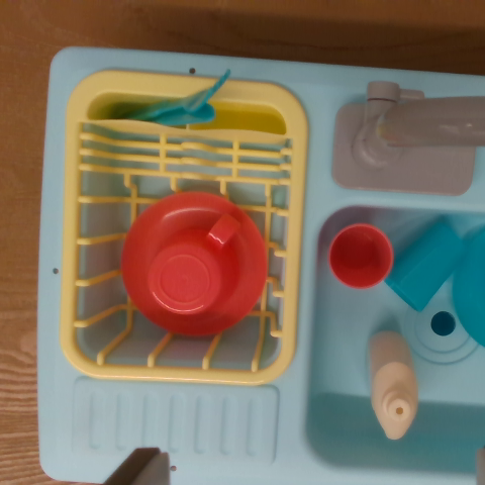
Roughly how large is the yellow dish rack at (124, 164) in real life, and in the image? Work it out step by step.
Actual size ≈ 18.4 cm
Edges: (174, 380), (189, 76)
Size in the image = sqrt((189 - 174)^2 + (380 - 76)^2) = 304 px
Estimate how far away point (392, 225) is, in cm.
44.1
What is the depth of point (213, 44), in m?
0.463
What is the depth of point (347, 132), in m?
0.360
